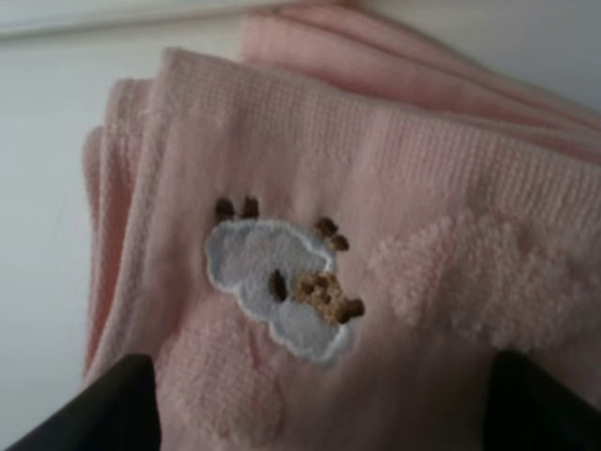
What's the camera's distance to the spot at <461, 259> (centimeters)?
Around 11.6 cm.

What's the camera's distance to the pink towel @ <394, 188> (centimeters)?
Around 12.2 cm.

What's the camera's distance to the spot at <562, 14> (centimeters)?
Around 12.9 cm.

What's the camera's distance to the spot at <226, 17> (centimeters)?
Around 17.9 cm.

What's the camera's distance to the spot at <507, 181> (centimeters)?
Around 11.3 cm.

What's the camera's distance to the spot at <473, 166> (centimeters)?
Around 11.4 cm.

